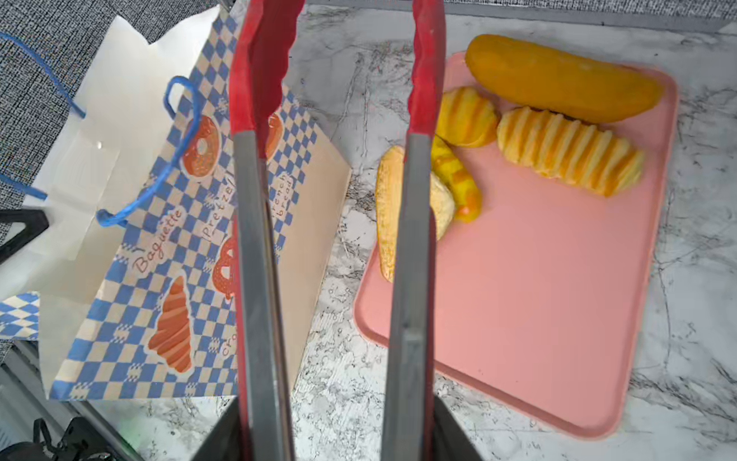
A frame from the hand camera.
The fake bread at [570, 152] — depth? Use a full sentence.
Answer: The fake bread at [570, 152] lies at roughly 41.1 centimetres from the camera.
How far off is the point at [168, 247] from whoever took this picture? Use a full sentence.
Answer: The photo places the point at [168, 247] at a depth of 27.4 centimetres.
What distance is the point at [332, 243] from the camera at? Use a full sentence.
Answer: Along the camera's viewing axis, the point at [332, 243] is 50.3 centimetres out.
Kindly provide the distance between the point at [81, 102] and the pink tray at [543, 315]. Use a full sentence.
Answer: Measured point to point, the point at [81, 102] and the pink tray at [543, 315] are 47.9 centimetres apart.
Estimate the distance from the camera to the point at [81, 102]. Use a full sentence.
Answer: The point at [81, 102] lies at roughly 30.2 centimetres from the camera.
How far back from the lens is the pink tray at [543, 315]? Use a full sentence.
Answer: The range from the camera to the pink tray at [543, 315] is 40.9 centimetres.
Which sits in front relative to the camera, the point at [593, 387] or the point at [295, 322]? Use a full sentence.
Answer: Of the two, the point at [593, 387] and the point at [295, 322], the one nearest the camera is the point at [593, 387].
